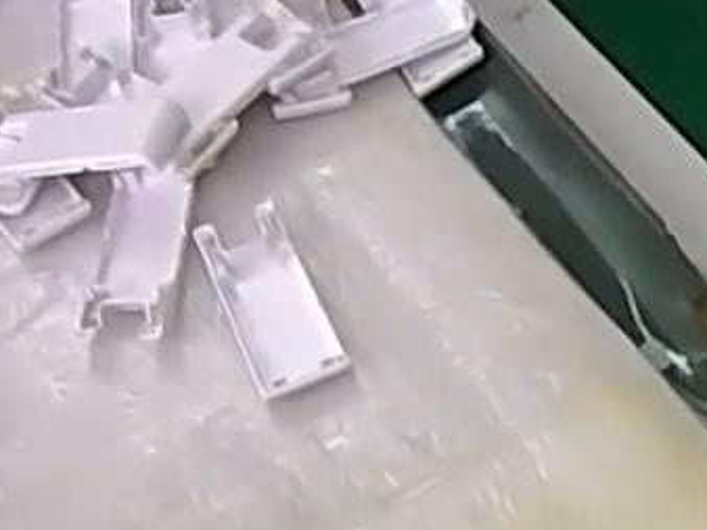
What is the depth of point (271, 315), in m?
0.545
